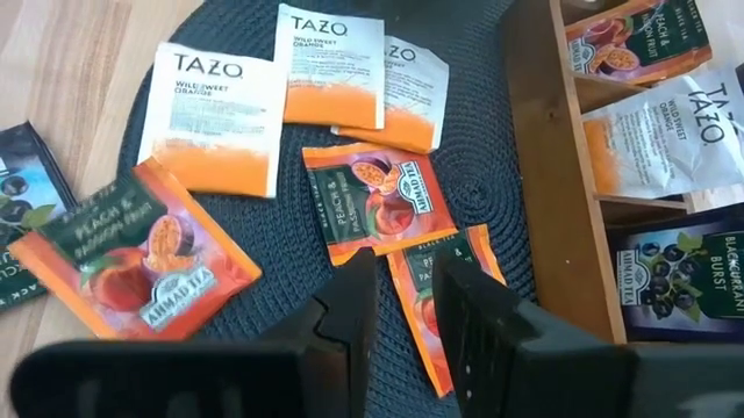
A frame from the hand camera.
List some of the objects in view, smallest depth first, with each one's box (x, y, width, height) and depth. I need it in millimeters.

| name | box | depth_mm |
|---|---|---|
| orange tea packet | [9, 158, 253, 182] | 165 |
| white orange tea packet | [138, 43, 149, 154] | 194 |
| dark blue tea packet | [608, 204, 136, 139] | 196 |
| orange tea packet | [387, 224, 119, 173] | 202 |
| wooden box | [501, 0, 208, 344] | 206 |
| orange tea packet | [302, 144, 155, 122] | 208 |
| white orange tea packet | [584, 65, 160, 134] | 209 |
| white orange tea packet | [274, 3, 111, 126] | 224 |
| white orange tea packet | [331, 36, 118, 117] | 236 |
| black woven placemat | [119, 0, 416, 417] | 240 |
| orange tea packet | [566, 0, 147, 85] | 241 |

